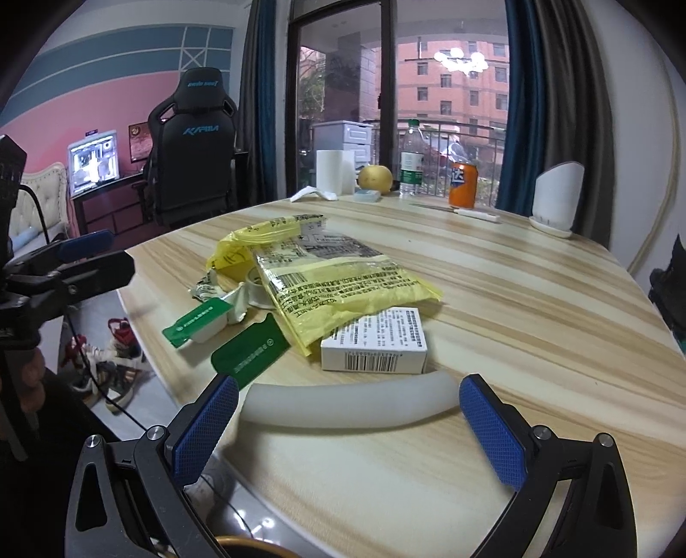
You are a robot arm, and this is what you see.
Compute the depth of the spot at (x=204, y=199) in camera coordinates.
A: 133.3cm
B: 77.9cm
A
depth of the spot at (x=575, y=279)
A: 5.6cm
B: 25.2cm
C: 11.8cm
B
What's the length of the vector from the spot at (x=204, y=199) to the spot at (x=347, y=218)?
A: 267.6cm
B: 134.3cm
C: 67.4cm
B
